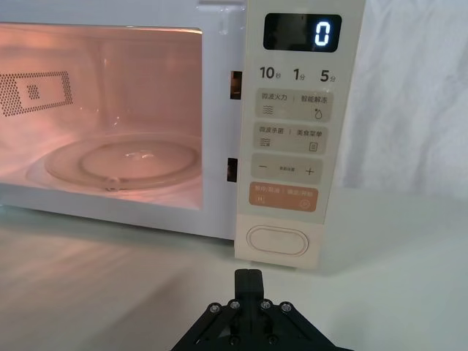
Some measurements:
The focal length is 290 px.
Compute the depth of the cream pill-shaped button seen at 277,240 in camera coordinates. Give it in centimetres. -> It's roughly 26.8 cm from the lens.
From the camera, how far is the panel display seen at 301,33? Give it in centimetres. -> That's 20.0 cm.
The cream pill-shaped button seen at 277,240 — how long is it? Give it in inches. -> That's around 2.3 in.
